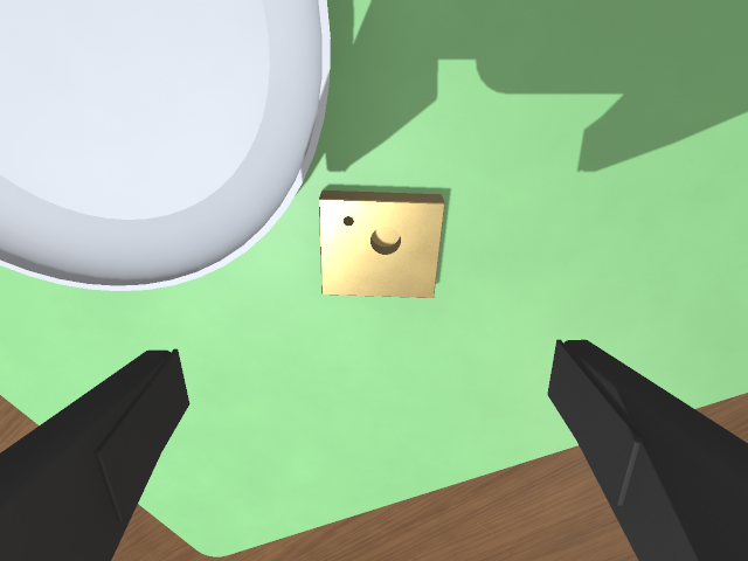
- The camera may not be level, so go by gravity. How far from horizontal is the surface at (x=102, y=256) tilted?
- 40°
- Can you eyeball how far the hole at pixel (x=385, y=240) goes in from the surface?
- 1 centimetre
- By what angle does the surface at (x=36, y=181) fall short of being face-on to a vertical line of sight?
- 0°
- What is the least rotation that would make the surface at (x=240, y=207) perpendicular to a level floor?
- 56°
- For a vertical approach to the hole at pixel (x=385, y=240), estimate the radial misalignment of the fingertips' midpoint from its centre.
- 1 centimetre
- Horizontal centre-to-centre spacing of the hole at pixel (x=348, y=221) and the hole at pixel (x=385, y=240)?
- 2 centimetres
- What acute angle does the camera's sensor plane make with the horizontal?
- 29°
